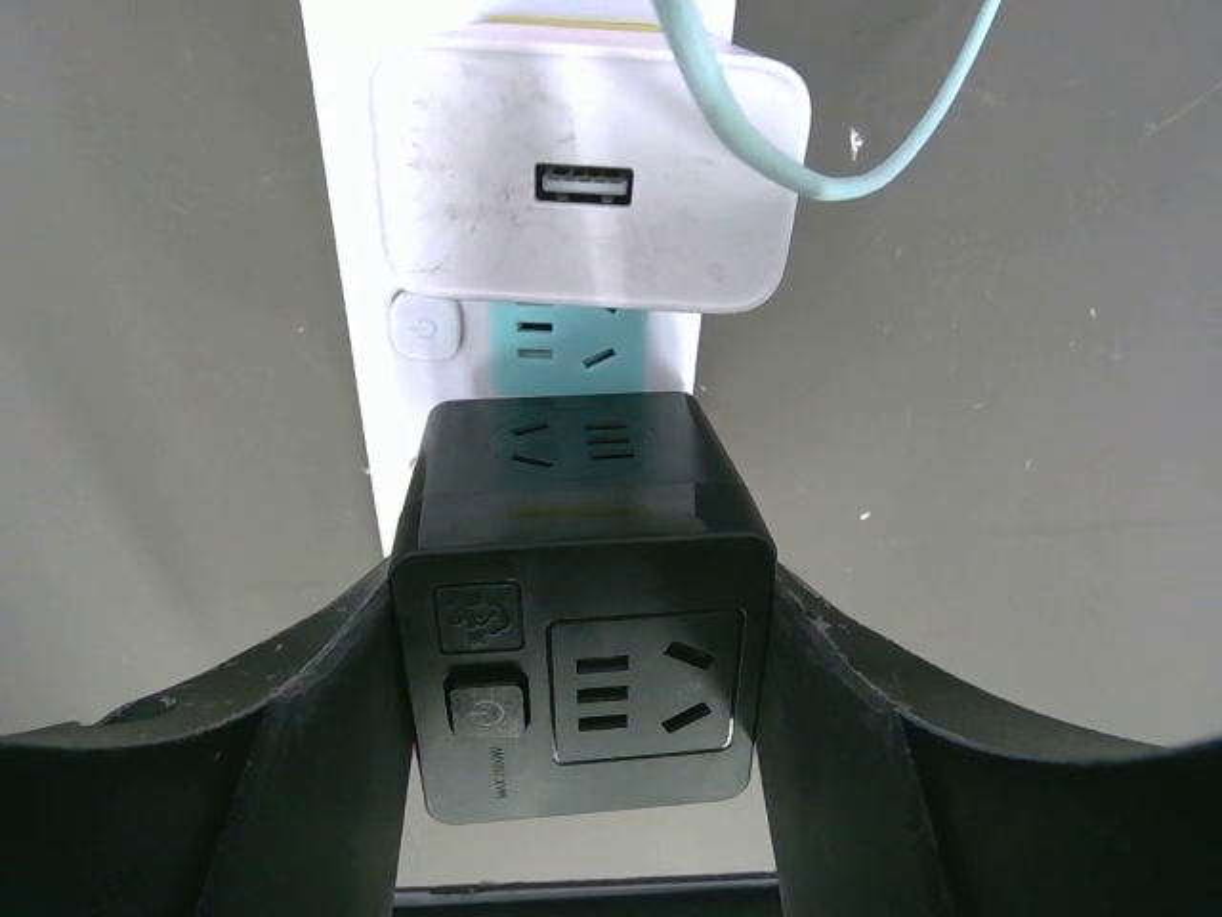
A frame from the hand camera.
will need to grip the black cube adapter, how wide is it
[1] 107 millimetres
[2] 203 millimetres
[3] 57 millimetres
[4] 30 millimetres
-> 3
